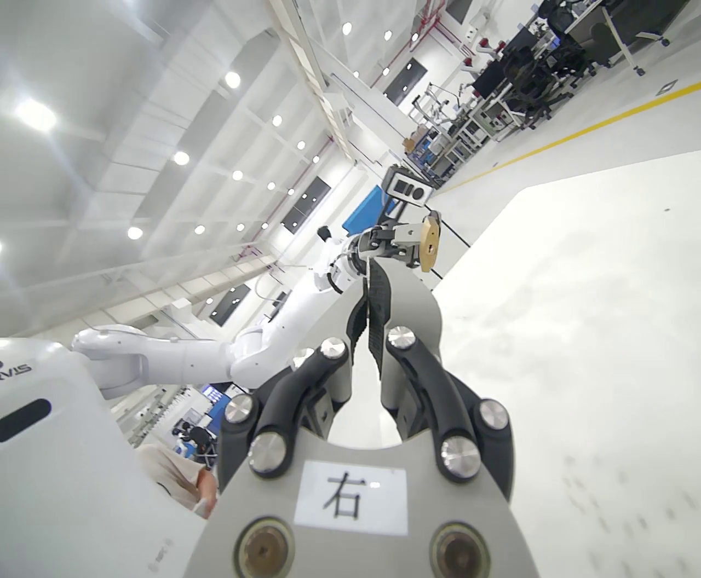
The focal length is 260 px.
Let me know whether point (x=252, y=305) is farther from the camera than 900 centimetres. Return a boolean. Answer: false
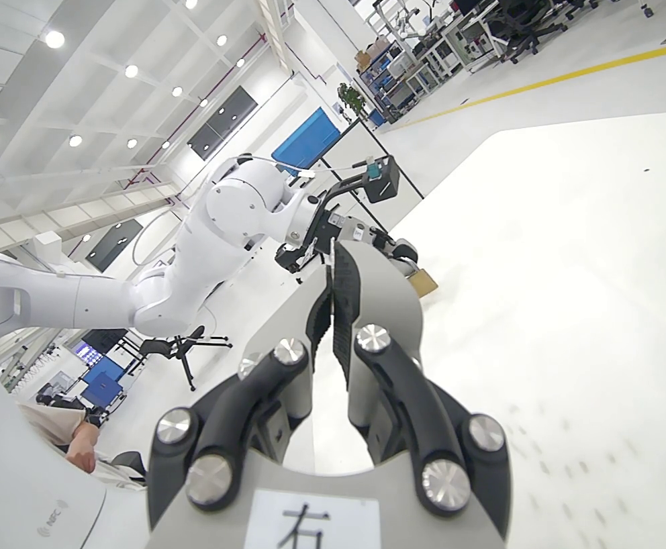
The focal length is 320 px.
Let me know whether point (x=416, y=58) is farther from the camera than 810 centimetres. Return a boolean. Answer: false
